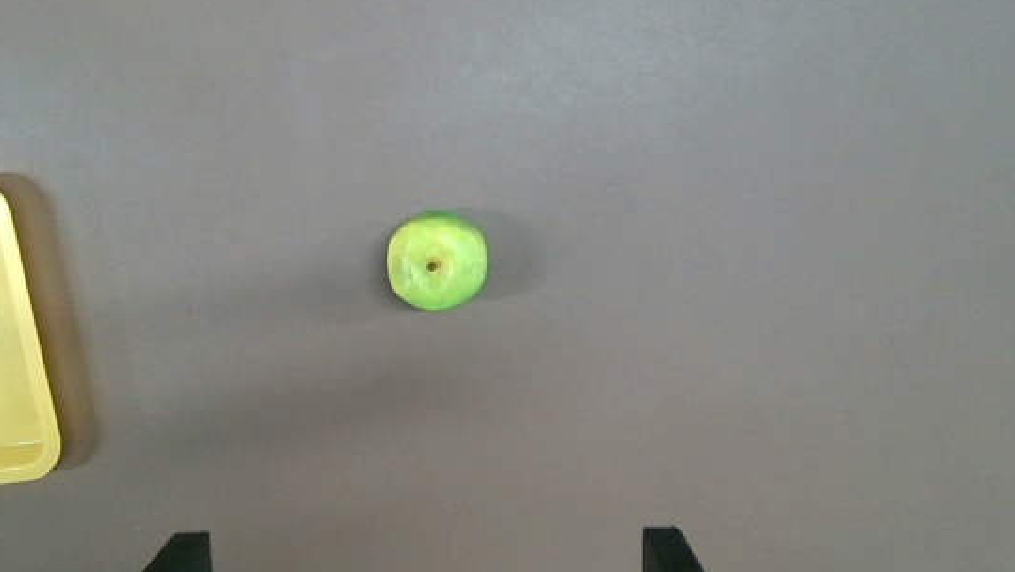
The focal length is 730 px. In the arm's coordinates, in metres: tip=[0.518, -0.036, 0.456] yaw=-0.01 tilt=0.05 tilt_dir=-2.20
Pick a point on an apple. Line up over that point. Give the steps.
Apple: at (438, 259)
Spot straight below the gripper: (472, 273)
Error right in the picture ≈ -0.025 m
Error up in the picture ≈ 0.011 m
Picture right, in the arm's axes = (cos(yaw), sin(yaw)) = (cos(-0.01), sin(-0.01)) = (1.000, -0.010)
Picture up, in the arm's axes = (-sin(yaw), cos(yaw)) = (0.010, 1.000)
Move = error right * picture right + error up * picture up = -0.025 * (1.000, -0.010) + 0.011 * (0.010, 1.000) = (-0.025, 0.011) m
New position = tip + move = (0.518, -0.036) + (-0.025, 0.011) = (0.493, -0.025) m
Length of the move = sqrt((-0.025)^2 + 0.011^2) = 0.027 m
Lined up before moving (within 0.02 m)? 0.027 >= 0.02, so no
